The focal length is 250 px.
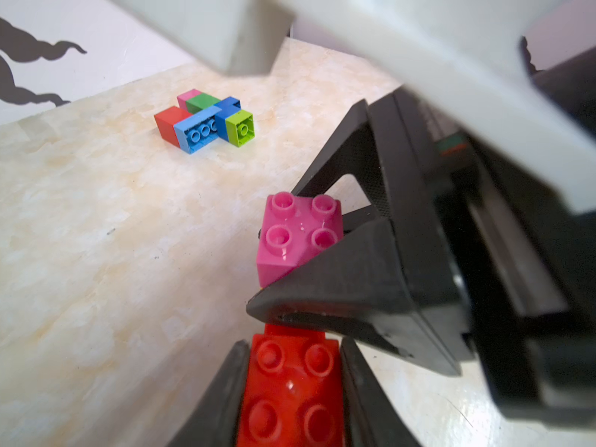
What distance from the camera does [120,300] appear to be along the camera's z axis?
193 mm

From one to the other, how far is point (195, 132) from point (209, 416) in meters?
0.301

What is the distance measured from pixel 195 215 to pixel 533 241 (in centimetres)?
25.0

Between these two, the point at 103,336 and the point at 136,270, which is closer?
the point at 103,336

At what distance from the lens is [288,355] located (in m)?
0.087

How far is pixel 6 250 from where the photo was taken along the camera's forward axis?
0.212 m

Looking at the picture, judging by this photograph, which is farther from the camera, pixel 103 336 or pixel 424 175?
pixel 103 336

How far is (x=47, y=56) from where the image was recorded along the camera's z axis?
37.0cm

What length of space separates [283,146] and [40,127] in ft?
1.102

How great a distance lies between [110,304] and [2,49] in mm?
427

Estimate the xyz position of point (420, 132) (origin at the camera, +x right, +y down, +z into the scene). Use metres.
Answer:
(0.035, -0.024, 0.071)

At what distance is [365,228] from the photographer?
0.065m

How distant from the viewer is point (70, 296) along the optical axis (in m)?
0.192

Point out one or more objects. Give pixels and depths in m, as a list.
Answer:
- red brick [289,387]: 0.082 m
- pink brick [297,235]: 0.094 m

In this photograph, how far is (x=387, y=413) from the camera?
2.59 inches

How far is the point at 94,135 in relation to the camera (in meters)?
0.324

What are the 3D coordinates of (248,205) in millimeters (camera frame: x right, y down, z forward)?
(-52, -18, 261)

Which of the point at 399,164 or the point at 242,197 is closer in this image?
the point at 399,164
